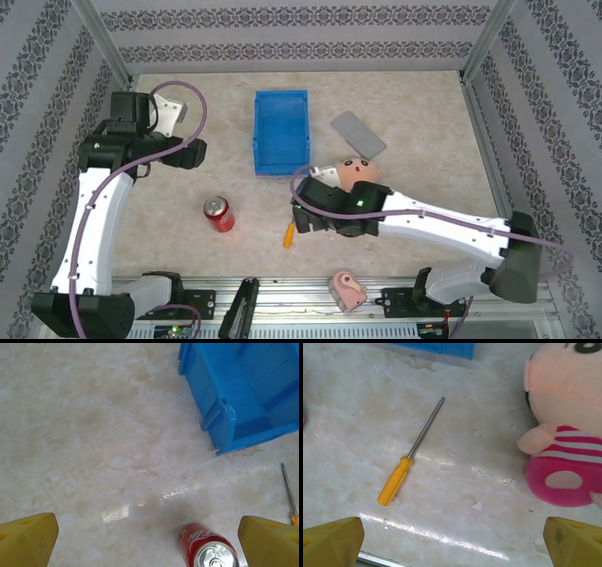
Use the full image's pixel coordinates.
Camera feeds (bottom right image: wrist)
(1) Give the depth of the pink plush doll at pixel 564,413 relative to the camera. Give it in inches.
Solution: about 6.9 inches
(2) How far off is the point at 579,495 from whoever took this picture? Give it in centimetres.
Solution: about 18.2 centimetres
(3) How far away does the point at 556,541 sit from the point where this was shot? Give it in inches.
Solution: about 3.3 inches
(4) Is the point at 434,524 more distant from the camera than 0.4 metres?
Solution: no
